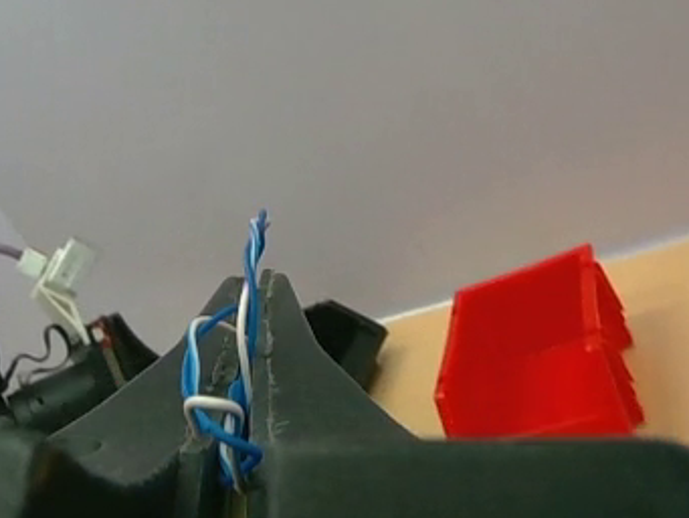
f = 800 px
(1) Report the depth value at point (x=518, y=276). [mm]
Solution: 661
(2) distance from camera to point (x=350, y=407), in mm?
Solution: 87
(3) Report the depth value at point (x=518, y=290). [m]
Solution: 0.666
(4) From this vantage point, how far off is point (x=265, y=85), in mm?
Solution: 794
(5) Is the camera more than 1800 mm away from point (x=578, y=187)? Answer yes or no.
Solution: No
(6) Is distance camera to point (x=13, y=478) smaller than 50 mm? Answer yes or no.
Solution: Yes
